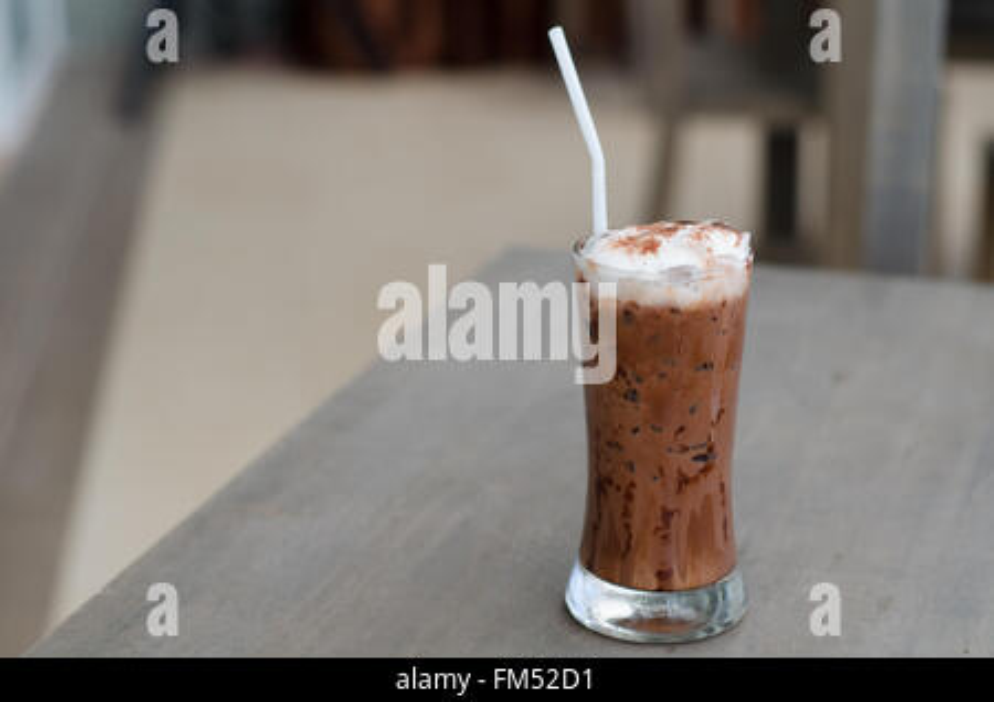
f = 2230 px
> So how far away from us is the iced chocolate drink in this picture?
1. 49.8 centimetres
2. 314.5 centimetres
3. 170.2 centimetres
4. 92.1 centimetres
4
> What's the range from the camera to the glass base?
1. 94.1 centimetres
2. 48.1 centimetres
1
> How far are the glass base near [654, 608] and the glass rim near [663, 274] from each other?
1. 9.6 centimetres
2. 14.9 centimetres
2
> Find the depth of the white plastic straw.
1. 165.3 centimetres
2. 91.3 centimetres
2
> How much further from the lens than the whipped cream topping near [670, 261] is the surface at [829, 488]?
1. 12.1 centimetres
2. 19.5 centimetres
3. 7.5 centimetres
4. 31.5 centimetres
2
